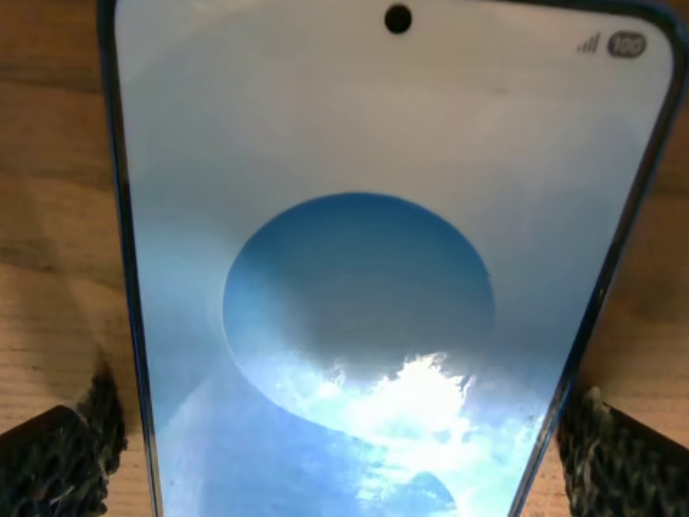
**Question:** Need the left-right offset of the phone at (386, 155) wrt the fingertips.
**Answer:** 0.6 cm to the right

